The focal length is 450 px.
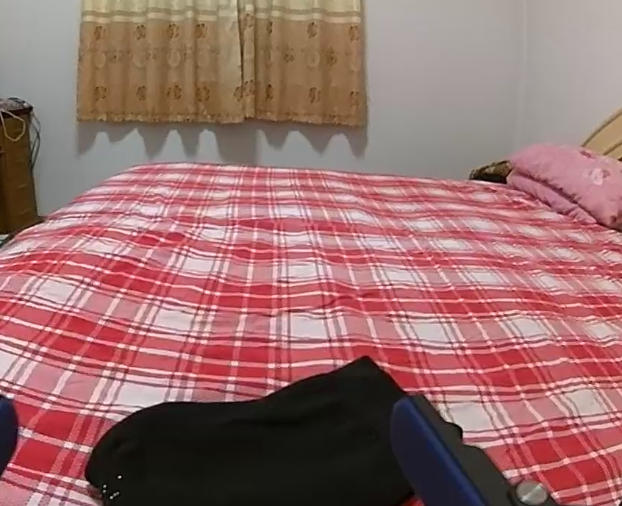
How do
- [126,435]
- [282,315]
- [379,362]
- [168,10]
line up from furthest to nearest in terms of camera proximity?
[168,10], [282,315], [379,362], [126,435]

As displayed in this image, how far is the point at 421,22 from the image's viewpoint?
2.211m

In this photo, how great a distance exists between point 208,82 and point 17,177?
1.174 meters

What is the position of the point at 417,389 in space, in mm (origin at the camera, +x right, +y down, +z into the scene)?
(119, 142, 460)

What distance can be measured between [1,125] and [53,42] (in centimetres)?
61.0

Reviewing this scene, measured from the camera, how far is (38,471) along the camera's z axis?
0.263 m

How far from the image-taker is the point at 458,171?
2498mm

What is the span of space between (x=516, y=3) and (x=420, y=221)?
2032 millimetres

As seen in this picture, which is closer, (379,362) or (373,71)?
(379,362)

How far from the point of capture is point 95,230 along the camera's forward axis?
0.747 metres

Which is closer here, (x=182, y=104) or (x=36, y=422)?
(x=36, y=422)

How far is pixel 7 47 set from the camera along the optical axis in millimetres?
2023

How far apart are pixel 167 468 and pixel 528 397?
39.4 centimetres

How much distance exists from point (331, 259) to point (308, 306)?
7.38 inches

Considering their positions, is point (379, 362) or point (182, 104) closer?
point (379, 362)

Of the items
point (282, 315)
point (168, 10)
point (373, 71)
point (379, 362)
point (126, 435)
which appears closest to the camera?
point (126, 435)

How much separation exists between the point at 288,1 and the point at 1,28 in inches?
67.07

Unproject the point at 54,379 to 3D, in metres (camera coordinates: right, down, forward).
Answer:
(-0.244, 0.124, 0.372)

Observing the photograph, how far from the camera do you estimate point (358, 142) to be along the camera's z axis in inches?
95.41

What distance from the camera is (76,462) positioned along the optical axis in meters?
0.287

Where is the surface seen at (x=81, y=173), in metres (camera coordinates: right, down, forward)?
(-1.313, -0.481, 2.338)

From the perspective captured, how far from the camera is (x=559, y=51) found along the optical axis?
6.429 ft

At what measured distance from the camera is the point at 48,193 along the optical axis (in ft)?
7.711
